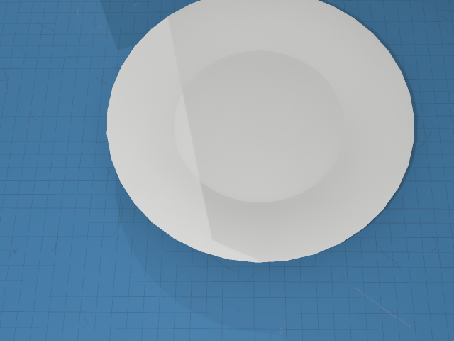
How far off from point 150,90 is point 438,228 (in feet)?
0.700

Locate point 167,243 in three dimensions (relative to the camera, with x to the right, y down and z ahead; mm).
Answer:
(-39, 47, 448)

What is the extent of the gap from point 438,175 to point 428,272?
67 millimetres

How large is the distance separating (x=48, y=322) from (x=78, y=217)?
0.229ft

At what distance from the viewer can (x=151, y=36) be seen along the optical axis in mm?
492

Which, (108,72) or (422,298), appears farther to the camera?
(108,72)

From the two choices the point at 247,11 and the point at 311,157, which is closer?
the point at 311,157

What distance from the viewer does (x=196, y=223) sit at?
439mm

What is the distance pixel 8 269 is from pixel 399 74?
0.290 m

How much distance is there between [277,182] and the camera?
1.504 ft

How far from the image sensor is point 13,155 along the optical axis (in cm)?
47.6

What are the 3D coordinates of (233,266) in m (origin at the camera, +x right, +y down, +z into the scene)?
(0.004, 0.061, 0.441)

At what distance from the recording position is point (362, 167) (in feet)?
1.491

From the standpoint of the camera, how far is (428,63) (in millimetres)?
497

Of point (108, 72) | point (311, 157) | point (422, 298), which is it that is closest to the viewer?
point (422, 298)

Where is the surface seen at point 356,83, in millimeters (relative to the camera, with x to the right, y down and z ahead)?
(90, -60, 481)

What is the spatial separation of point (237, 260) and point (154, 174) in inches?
3.17

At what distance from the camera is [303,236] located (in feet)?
1.419

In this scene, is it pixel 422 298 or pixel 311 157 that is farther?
pixel 311 157

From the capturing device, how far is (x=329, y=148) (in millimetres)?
468

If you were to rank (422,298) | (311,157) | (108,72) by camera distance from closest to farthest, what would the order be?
1. (422,298)
2. (311,157)
3. (108,72)

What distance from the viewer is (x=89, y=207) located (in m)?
0.459

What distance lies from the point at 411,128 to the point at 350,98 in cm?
4.8
